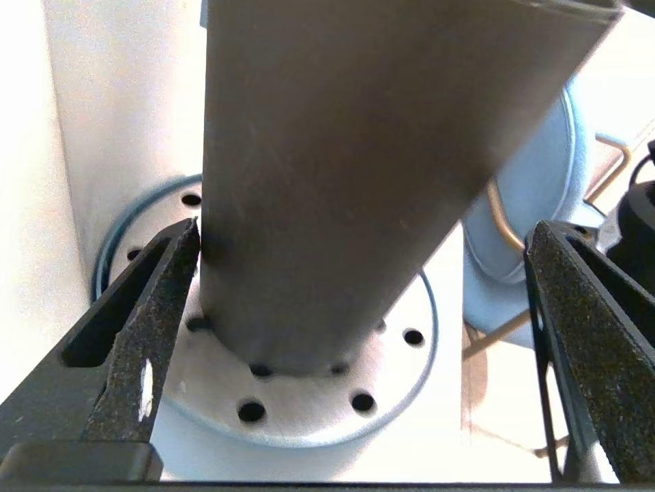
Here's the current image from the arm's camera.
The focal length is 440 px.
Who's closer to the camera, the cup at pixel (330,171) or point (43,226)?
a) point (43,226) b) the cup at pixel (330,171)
b
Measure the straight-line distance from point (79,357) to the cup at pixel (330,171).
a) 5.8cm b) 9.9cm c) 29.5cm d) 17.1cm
a
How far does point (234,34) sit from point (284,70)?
1.3cm
